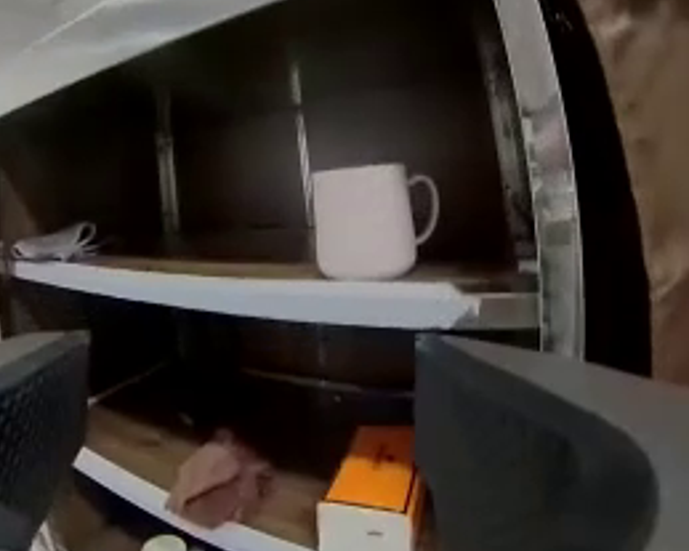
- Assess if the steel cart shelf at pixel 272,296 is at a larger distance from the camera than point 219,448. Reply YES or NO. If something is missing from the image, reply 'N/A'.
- NO
